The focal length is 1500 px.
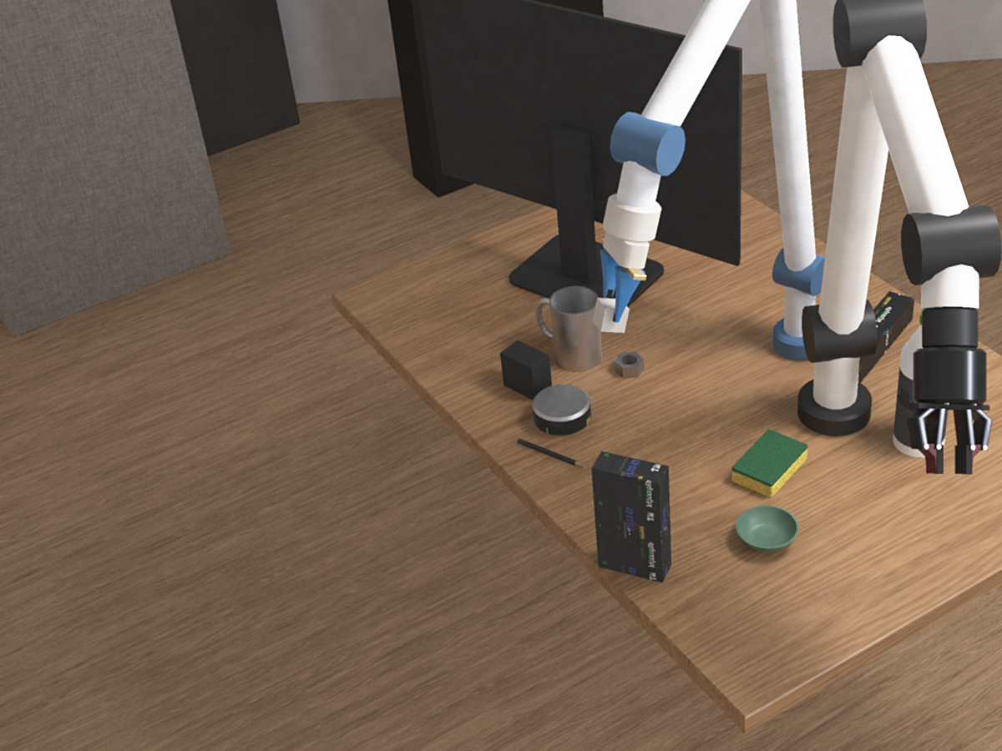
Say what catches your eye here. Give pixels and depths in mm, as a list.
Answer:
- sponge [769,463]: 2051 mm
- can [561,410]: 2168 mm

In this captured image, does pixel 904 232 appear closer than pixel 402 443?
Yes

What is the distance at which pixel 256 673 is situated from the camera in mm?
3050

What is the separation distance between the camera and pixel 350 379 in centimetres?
379.6

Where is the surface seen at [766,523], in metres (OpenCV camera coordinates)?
(0.353, 0.197, 1.990)

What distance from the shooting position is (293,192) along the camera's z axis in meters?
4.556

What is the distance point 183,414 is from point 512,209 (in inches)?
46.72

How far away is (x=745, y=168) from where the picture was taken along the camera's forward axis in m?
4.429

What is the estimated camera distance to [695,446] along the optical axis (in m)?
2.134

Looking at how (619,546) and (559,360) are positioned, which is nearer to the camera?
(619,546)

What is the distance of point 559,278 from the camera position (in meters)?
2.477

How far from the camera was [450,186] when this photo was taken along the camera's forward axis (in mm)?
4452

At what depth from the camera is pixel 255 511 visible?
11.277ft

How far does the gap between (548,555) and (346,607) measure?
445 millimetres

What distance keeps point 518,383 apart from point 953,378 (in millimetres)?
799

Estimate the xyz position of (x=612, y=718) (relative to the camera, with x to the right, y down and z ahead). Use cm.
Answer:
(21.4, 65.8, 288.0)

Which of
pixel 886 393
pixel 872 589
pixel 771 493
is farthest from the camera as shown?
pixel 886 393

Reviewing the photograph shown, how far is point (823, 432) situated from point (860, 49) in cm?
63.5
